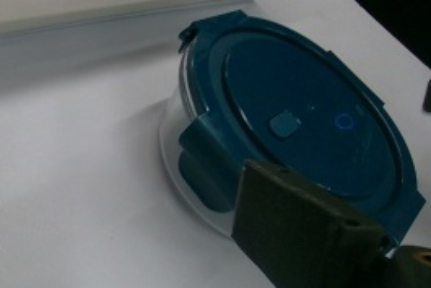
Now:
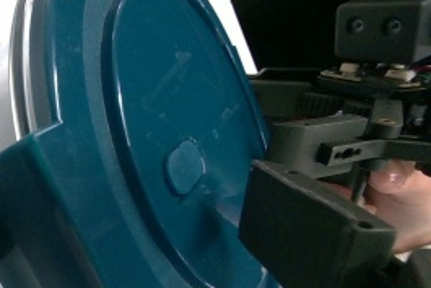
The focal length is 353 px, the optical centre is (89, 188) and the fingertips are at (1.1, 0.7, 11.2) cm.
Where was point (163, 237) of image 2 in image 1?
[274, 158]
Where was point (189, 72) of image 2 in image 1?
[282, 78]
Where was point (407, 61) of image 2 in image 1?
out of view
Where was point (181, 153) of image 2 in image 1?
[279, 118]
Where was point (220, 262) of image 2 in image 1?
[323, 175]
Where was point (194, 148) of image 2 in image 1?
[290, 115]
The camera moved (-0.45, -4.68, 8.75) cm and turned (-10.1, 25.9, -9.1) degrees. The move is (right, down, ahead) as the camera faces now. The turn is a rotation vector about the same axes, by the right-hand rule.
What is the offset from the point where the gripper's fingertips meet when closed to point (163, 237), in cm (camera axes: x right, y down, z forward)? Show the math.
Same point in image 1: (274, 158)
Lens distortion: small
Corrected for the turn = (274, 158) rotated by (10.1, -25.9, 9.1) degrees = (109, 116)
Parallax in y = 116 - 237 = -121 px
Pixels from centre = 116 - 188 = -72 px
Depth = (focal length * move down - pixels from centre * move ahead) / parallax = (353 * (-4.68) - (-72) * 8.75) / (-121) = (-1652.04 - (-630)) / (-121) = -1022.04 / (-121) = 8.4 cm
Right of the camera = (x - centre x) * depth / focal length = (163 - 89) * 8.4 / 353 = 1.8 cm
Down from the camera = (y - centre y) * depth / focal length = (237 - 188) * 8.4 / 353 = 1.2 cm
Offset = (right, down, depth) - fingertips = (1.8, 1.2, 8.4) - (1.1, 0.7, 11.2) = (0.7, 0.5, -2.8) cm
Between the fingers? maybe
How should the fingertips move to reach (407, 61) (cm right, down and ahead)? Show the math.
Same point in image 1: out of view, so can't triangulate
Estimated depth: about 17.9 cm
Right of the camera: about 16.3 cm
Down from the camera: about -6.5 cm
Offset = (right, down, depth) - fingertips = (16.3, -6.5, 17.9) - (1.1, 0.7, 11.2) = (15.2, -7.2, 6.7) cm
Between the fingers? no
